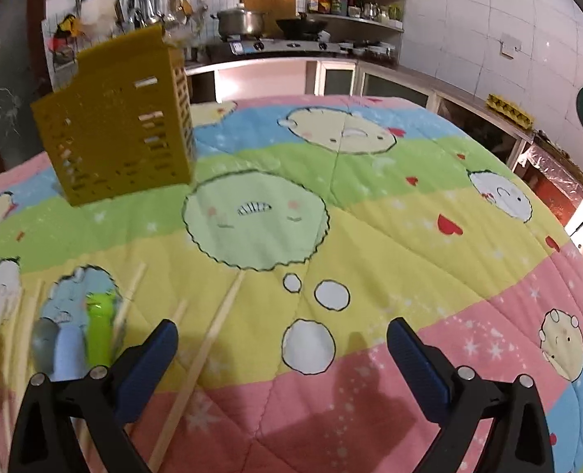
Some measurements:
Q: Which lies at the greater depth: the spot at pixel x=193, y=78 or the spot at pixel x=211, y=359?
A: the spot at pixel x=193, y=78
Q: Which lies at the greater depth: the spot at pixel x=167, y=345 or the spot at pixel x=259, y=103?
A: the spot at pixel x=259, y=103
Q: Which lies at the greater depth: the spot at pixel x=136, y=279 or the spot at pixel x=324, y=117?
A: the spot at pixel x=324, y=117
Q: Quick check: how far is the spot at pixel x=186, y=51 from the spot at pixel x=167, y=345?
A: around 156.2 cm
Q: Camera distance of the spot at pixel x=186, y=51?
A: around 105.7 cm
